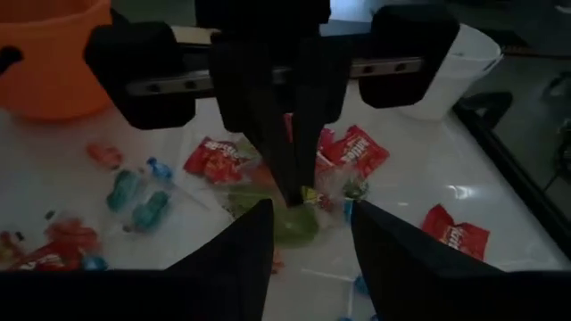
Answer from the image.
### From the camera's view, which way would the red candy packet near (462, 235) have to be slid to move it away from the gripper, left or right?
Right.

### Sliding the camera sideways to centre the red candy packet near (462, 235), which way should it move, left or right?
Right.

